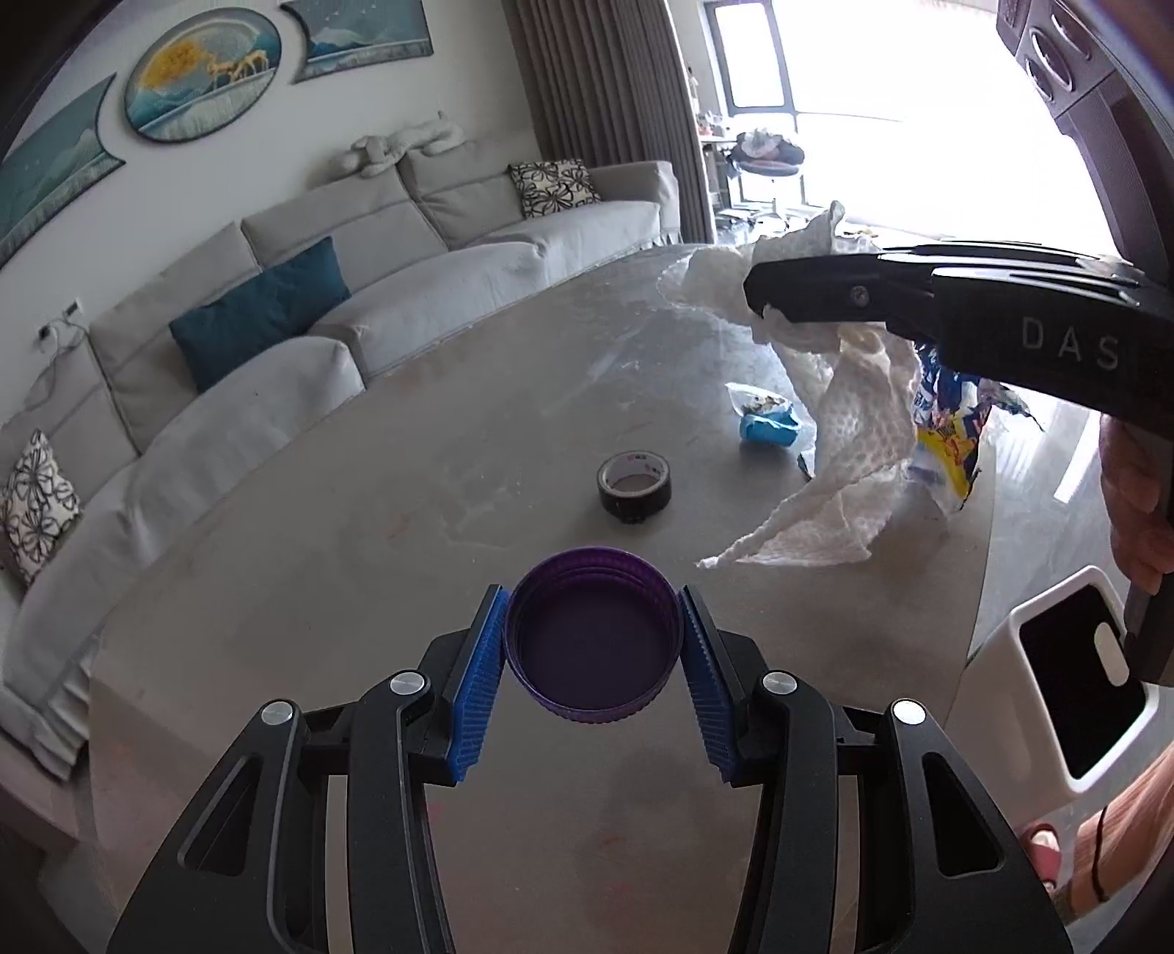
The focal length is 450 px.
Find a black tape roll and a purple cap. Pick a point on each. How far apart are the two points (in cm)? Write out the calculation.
Black tape roll: at (635, 489), depth ~ 29.3 cm
Purple cap: at (591, 639), depth ~ 11.2 cm
Offset across the image ~ 4.9 cm
Depth offset = 29.3 - 11.2 = 18.1 cm
Total distance = sqrt(offset across the image**2 + depth offset**2) = sqrt(4.9**2 + 18.1**2) = 18.8 cm
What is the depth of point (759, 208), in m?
3.067
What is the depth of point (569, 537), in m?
0.287
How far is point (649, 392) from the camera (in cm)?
40.1
